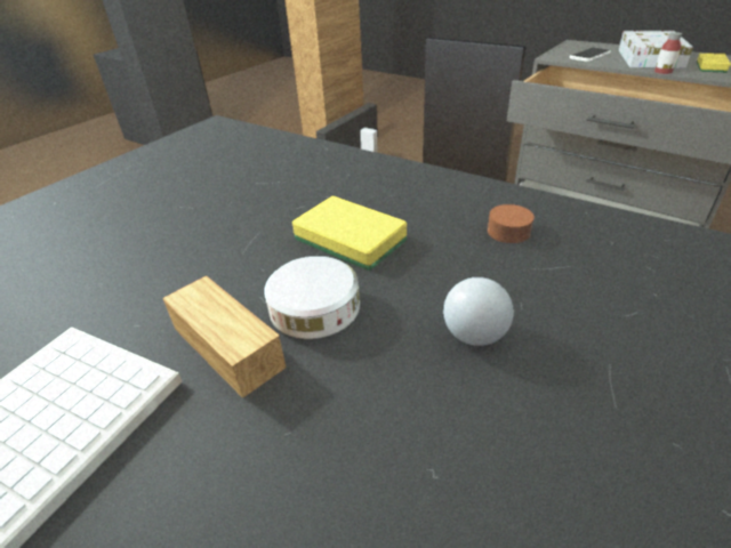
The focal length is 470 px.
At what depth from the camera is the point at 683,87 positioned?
56.17 inches

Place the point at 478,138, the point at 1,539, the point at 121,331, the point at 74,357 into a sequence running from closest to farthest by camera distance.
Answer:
the point at 1,539, the point at 74,357, the point at 121,331, the point at 478,138

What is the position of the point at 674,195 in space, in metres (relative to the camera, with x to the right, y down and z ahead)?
(0.974, -0.247, 1.496)

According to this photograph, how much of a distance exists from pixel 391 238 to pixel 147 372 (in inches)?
10.46

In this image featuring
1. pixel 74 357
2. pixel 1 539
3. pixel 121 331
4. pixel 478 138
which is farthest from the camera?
pixel 478 138

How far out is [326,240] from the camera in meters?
0.514

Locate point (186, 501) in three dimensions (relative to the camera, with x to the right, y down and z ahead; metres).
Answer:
(-0.117, 0.149, 0.311)

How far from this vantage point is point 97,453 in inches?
12.94

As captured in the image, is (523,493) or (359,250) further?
(359,250)

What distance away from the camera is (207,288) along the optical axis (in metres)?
0.426

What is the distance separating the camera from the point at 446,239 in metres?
0.537

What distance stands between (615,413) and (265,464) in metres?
0.255

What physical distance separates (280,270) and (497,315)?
0.202 metres

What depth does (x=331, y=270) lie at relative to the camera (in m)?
0.444

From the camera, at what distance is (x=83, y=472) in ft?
1.056

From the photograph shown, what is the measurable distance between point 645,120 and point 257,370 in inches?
51.61

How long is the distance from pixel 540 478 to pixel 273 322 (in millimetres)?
249

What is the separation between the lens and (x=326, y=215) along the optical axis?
543 millimetres

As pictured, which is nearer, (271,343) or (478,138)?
(271,343)

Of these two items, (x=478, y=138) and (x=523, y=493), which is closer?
(x=523, y=493)

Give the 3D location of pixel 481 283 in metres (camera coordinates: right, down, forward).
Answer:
(0.094, 0.008, 0.384)

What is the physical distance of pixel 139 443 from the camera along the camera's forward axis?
34.7 cm

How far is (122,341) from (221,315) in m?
0.109
